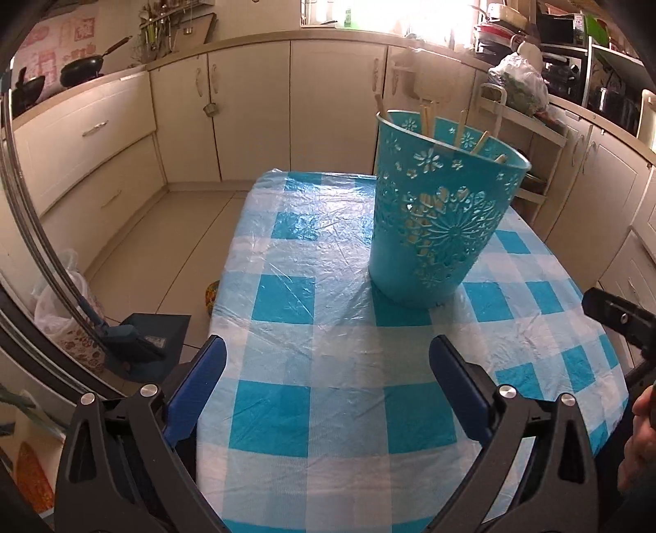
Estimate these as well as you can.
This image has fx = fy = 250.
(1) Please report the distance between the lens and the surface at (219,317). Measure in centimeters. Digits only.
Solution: 20.9
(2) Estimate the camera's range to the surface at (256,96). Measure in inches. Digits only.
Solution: 32.9
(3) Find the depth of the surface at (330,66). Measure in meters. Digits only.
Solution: 0.732
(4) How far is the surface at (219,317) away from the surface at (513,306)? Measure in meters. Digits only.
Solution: 0.315
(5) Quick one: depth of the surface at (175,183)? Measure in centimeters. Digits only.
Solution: 115.8
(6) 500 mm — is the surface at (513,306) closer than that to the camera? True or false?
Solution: True
